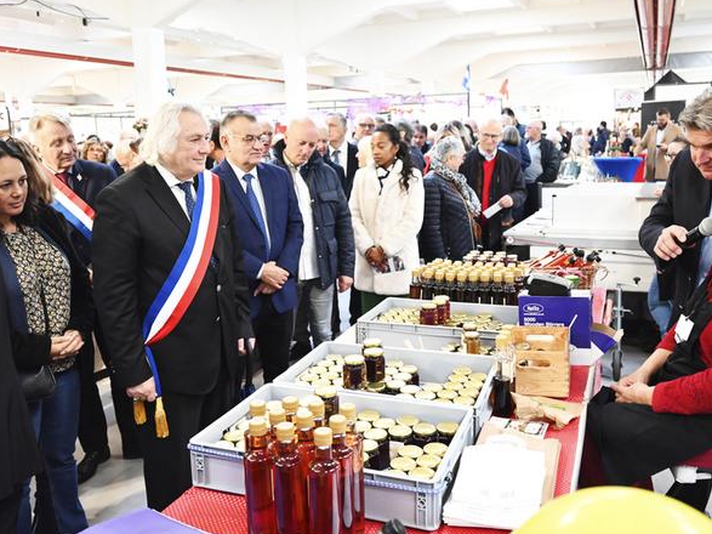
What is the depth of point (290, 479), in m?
1.263
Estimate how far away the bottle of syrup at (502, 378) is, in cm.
199.1
